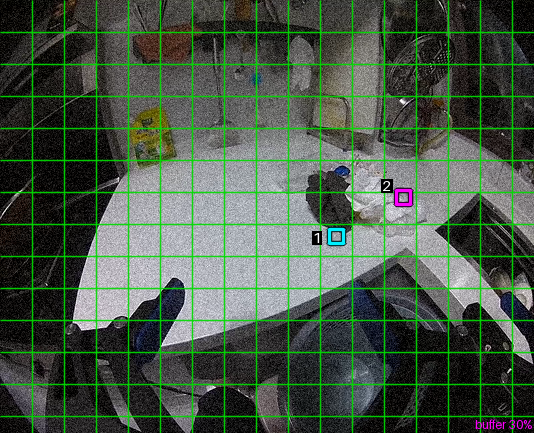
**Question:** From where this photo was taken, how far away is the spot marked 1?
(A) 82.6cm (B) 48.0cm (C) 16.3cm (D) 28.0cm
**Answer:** D

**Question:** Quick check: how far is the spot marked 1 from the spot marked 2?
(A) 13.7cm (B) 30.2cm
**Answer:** A

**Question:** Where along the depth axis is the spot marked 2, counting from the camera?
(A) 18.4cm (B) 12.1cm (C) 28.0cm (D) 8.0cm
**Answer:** C

